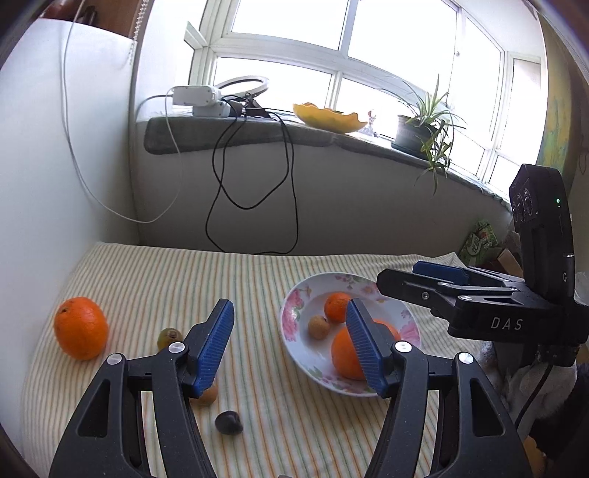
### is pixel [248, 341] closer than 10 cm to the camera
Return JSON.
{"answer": false}

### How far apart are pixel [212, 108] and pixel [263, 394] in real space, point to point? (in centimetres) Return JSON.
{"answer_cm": 53.6}

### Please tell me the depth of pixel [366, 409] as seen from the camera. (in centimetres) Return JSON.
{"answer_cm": 17.8}

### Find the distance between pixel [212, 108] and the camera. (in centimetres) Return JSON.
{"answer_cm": 42.3}

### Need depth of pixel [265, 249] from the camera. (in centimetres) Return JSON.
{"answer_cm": 60.7}

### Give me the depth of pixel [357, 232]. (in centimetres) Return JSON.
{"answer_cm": 63.0}

